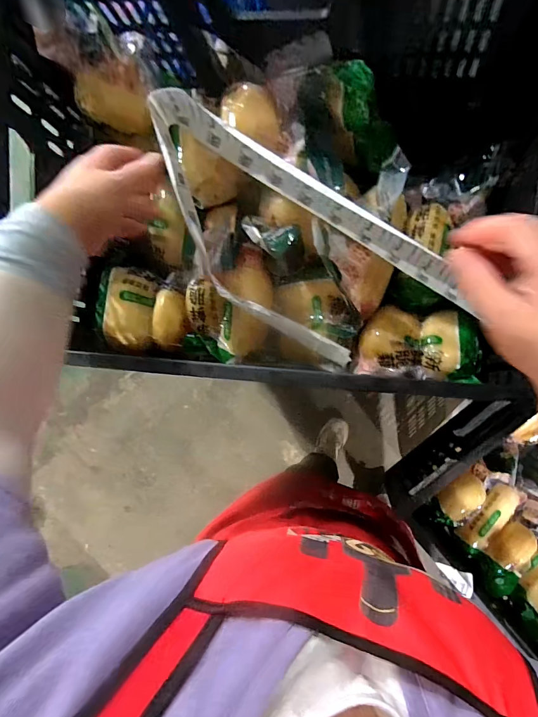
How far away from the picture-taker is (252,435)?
137.0 centimetres

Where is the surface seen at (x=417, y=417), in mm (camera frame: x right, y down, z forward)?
(533, 230, 1223)

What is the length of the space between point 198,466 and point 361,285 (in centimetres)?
113.2

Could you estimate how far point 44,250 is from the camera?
0.369 metres

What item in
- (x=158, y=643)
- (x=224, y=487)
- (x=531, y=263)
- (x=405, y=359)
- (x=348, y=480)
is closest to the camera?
(x=158, y=643)

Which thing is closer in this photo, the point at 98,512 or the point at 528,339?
the point at 528,339

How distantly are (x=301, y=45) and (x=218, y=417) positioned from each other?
112.6cm

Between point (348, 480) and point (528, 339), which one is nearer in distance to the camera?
point (528, 339)

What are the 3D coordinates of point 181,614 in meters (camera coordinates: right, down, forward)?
(-0.049, 0.147, 0.191)

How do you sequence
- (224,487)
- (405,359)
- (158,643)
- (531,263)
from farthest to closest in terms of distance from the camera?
1. (224,487)
2. (405,359)
3. (531,263)
4. (158,643)

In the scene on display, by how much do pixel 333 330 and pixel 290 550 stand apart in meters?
0.310

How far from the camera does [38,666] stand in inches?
6.32

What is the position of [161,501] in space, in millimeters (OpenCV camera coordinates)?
(-411, 589, 1427)

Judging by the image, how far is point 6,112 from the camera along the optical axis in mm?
509

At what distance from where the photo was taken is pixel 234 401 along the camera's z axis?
1413mm

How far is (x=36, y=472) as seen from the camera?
1.503 m

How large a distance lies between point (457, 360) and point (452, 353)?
11mm

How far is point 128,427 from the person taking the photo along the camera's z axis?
147.5 centimetres

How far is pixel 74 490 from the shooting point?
1.505 metres

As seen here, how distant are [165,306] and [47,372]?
23.6 cm

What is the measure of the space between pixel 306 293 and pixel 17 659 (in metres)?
0.455

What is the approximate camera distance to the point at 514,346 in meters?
0.237

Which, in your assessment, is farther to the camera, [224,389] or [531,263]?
[224,389]
